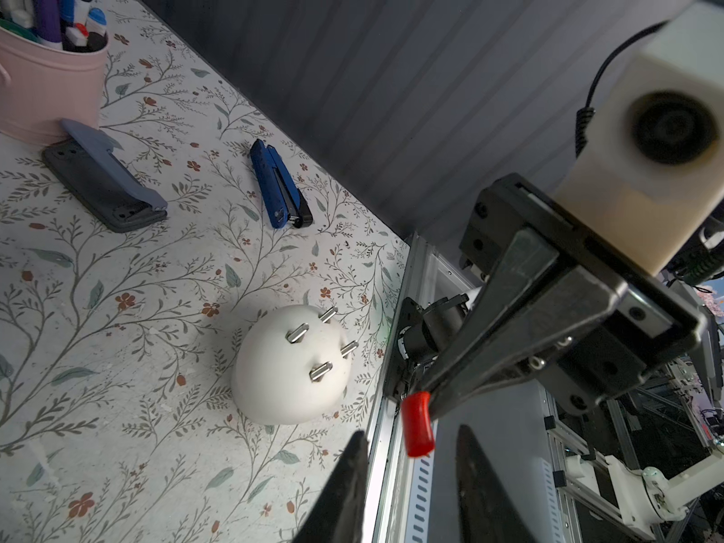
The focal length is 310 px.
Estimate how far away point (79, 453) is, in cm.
24.4
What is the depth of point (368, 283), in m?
0.568
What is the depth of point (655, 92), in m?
0.078
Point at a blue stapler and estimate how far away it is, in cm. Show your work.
Pixel: (288, 208)
Endpoints: (260, 191), (291, 179)
Size in the image = √((291 − 260)² + (191 − 179)²) = 33 px
Actual size ≈ 5.3 cm
Distance from the camera = focal length × actual size / size in the image = 310 × 5.3 / 33 = 49.8 cm
